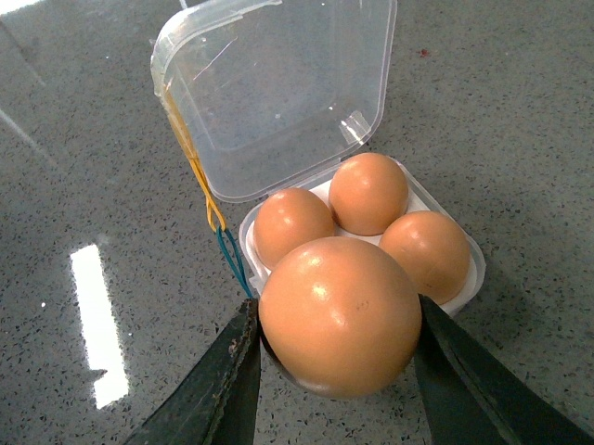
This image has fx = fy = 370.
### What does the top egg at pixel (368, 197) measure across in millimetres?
About 39 millimetres

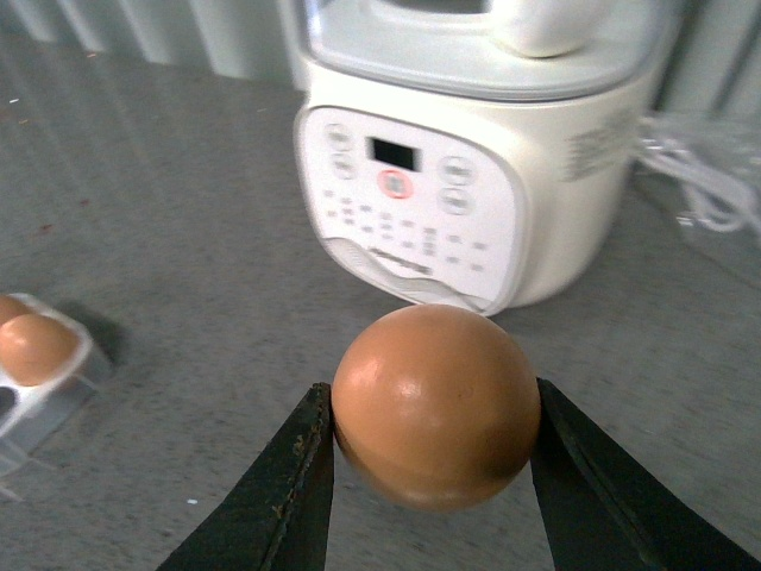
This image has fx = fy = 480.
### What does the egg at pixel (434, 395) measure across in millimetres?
About 39 millimetres

